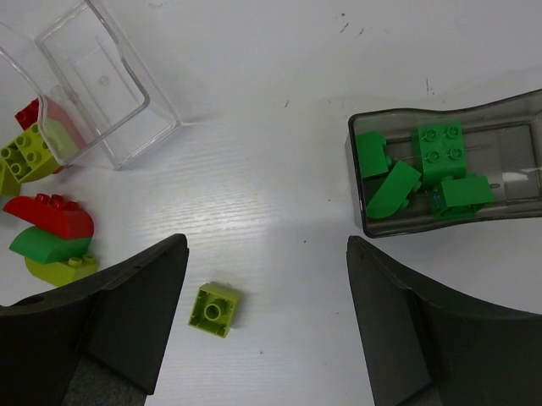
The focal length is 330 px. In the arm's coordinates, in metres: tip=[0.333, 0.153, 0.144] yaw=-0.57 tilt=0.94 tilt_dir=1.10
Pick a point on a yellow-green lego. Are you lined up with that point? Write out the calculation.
Yellow-green lego: pixel (59, 274)
Spot straight below the gripper: (293, 232)
Offset right in the image ≈ -0.184 m
Offset up in the image ≈ -0.034 m
Image right, in the arm's axes = (cos(yaw), sin(yaw)) = (cos(-0.57), sin(-0.57)) = (0.842, -0.540)
Image up, in the arm's axes = (-sin(yaw), cos(yaw)) = (0.540, 0.842)
Move = offset right * image right + offset up * image up = -0.184 * (0.842, -0.540) + (-0.034) * (0.540, 0.842) = (-0.173, 0.071) m
Goal = tip + move = (0.333, 0.153) + (-0.173, 0.071) = (0.160, 0.224) m
Distance to move = sqrt((-0.173)^2 + 0.071^2) = 0.187 m
Lined up (within 0.02 m)? 0.187 >= 0.02, so no
